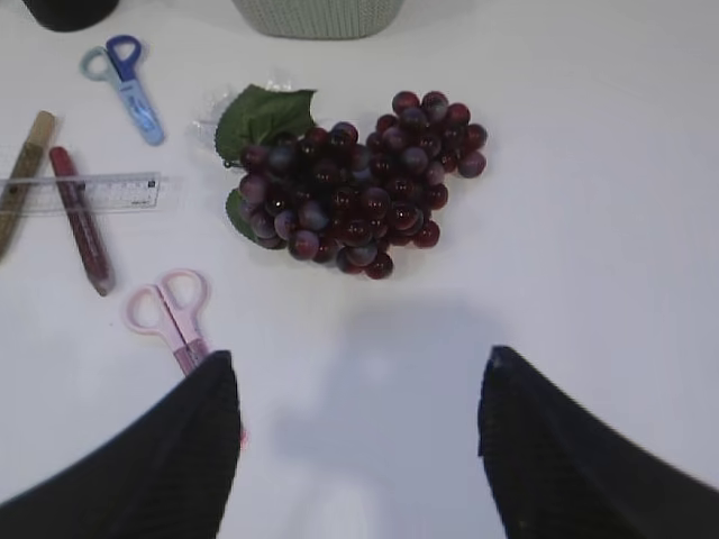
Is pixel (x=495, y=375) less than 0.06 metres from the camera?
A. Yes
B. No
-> B
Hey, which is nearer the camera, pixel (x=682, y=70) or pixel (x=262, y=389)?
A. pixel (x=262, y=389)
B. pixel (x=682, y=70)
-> A
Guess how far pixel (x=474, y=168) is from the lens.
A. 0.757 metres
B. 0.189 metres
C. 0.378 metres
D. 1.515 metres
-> C
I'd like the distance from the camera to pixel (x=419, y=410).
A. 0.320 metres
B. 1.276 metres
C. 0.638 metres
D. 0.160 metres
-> A
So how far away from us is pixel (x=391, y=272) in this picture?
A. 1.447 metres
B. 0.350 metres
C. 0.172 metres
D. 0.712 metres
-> B
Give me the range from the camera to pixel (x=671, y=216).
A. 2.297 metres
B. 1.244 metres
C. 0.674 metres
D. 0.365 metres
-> D
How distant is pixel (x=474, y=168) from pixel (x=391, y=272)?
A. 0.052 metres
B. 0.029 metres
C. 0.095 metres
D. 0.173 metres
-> C
